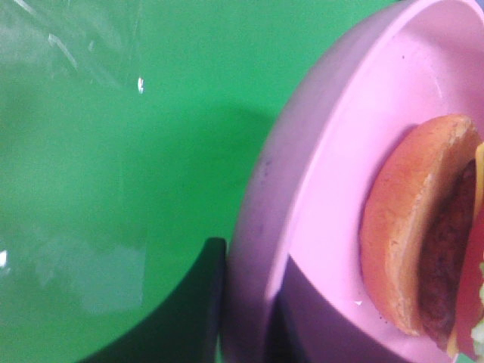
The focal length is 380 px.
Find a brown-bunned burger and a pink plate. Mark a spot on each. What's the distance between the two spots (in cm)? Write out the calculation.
Brown-bunned burger: at (422, 227), depth ≈ 14.0 cm
Pink plate: at (405, 67), depth ≈ 14.3 cm
Difference in the image plane ≈ 6.0 cm
Depth difference = 14.3 − 14.0 = 0.3 cm
Total distance = √(difference in the image plane² + depth difference²) = √(6.0² + 0.3²) = 6.0 cm
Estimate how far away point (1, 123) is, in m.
0.191
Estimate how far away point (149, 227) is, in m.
0.253
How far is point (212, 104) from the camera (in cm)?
27.1
